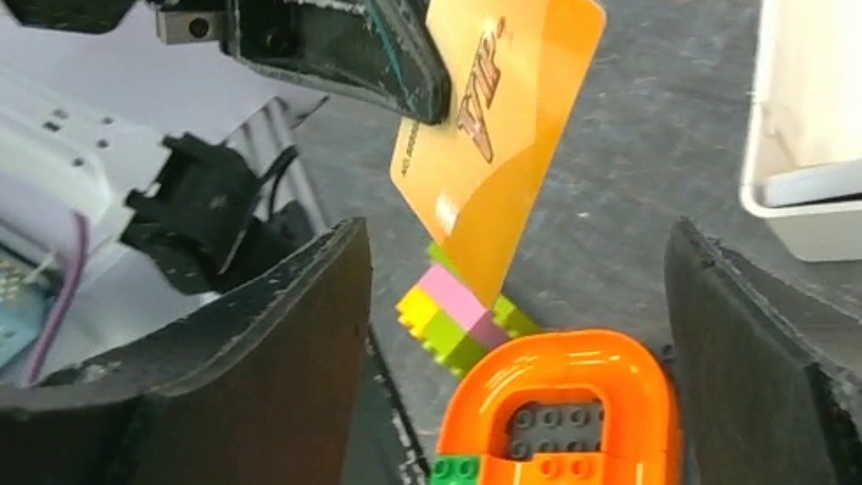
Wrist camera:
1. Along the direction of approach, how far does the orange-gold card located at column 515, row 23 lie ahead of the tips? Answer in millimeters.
38 mm along the approach axis.
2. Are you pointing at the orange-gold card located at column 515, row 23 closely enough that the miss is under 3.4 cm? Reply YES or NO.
YES
